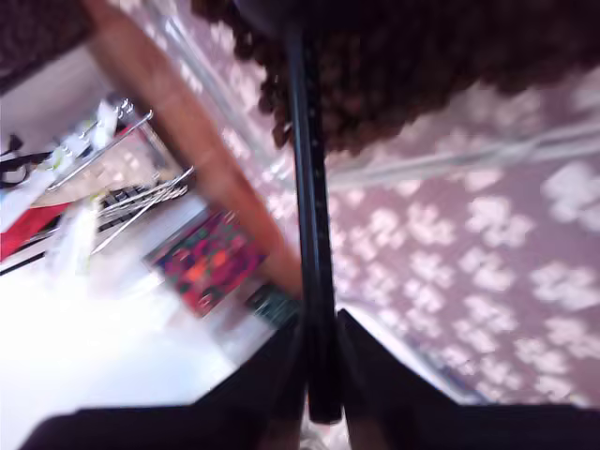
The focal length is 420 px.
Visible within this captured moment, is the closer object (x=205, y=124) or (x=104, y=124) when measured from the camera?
(x=205, y=124)

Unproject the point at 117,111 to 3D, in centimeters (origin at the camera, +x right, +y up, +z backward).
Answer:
(-22.9, 14.4, -51.7)

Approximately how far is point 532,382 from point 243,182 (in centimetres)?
31.7

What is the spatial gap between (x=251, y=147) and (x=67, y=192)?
0.835 ft

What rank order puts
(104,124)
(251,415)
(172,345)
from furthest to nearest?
(172,345), (104,124), (251,415)

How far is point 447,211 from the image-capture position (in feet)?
0.773

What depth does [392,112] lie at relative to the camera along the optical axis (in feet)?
0.518

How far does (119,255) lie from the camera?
621 mm

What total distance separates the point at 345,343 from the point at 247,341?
547 millimetres

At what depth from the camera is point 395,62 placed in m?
0.146

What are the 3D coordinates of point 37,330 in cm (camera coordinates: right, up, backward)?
(-36.1, -13.5, -57.3)

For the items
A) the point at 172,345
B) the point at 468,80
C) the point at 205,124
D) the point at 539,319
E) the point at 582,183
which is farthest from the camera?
the point at 172,345

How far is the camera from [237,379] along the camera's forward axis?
3.54 inches

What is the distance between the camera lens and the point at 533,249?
8.22 inches

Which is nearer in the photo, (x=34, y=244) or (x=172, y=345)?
(x=34, y=244)

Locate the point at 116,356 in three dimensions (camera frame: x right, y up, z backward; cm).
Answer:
(-28.5, -19.1, -64.2)

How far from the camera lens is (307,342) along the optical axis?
11.4cm

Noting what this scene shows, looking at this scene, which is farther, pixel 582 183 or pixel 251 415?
pixel 582 183

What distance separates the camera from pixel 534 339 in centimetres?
26.1

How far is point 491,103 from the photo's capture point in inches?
6.66

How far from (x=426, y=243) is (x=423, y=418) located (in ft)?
0.747

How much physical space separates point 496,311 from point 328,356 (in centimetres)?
19.6

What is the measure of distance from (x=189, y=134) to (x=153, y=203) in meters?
0.131
